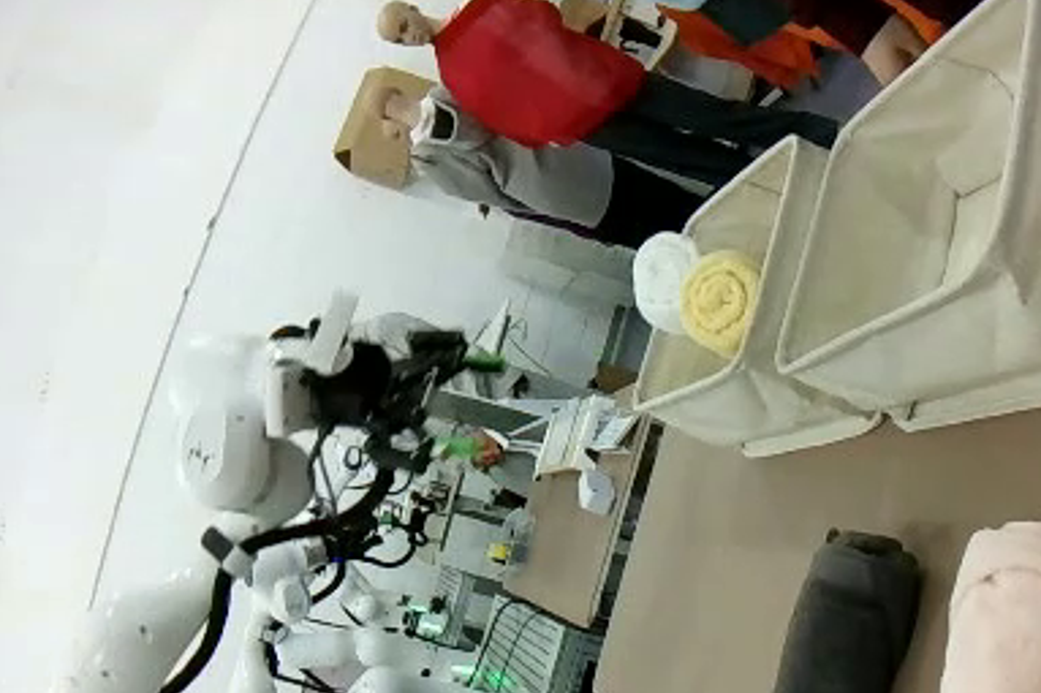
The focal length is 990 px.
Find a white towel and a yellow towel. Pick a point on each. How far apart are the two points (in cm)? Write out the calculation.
White towel: at (1026, 601), depth ~ 46.3 cm
Yellow towel: at (718, 308), depth ~ 77.2 cm
Gap in the image plane ~ 23.4 cm
Depth gap = 77.2 - 46.3 = 30.9 cm
Distance = sqrt(gap in the image plane**2 + depth gap**2) = sqrt(23.4**2 + 30.9**2) = 38.8 cm
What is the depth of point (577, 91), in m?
2.981
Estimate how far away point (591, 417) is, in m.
2.327
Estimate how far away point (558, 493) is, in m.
2.603
